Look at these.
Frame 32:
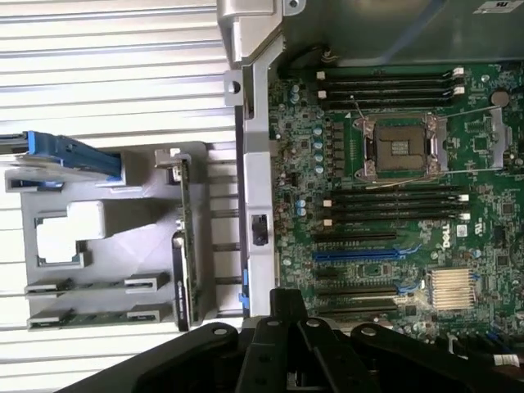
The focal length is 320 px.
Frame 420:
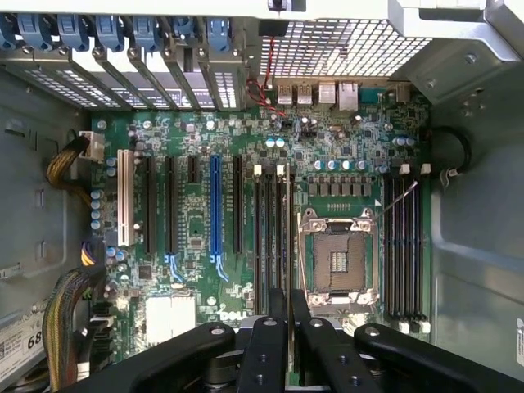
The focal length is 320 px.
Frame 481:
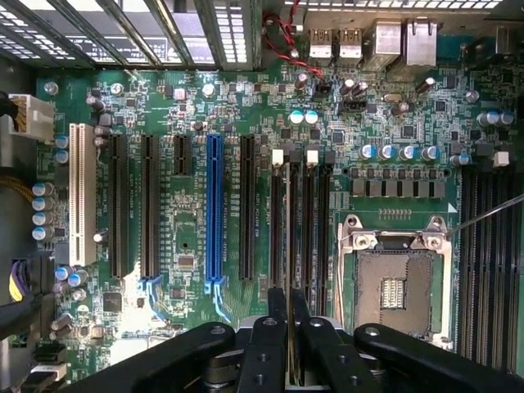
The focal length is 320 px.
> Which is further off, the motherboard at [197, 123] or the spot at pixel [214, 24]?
the motherboard at [197, 123]
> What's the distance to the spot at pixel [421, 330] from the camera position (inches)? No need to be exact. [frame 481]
8 inches
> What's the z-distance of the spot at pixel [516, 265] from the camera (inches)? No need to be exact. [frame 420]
8 inches
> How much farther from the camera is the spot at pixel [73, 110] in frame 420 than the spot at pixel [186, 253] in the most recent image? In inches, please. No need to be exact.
3 inches
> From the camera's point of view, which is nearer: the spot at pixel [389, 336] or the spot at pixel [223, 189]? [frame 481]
the spot at pixel [389, 336]
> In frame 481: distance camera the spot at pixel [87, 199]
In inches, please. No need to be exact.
8 inches
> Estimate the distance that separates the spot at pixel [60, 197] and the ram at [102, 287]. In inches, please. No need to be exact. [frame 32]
5 inches
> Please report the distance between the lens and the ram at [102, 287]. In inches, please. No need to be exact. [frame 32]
14 inches
